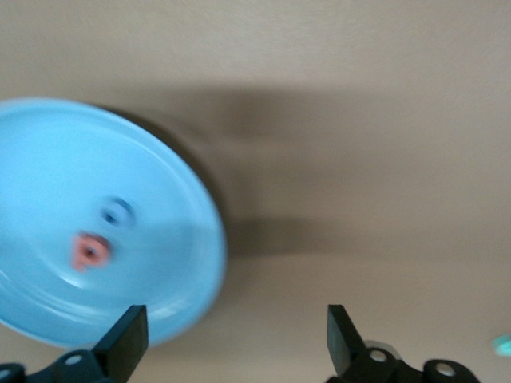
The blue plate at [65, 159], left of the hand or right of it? left
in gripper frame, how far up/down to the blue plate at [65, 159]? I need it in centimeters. 8.2 up
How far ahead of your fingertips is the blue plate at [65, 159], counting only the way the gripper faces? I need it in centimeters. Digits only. 5.5
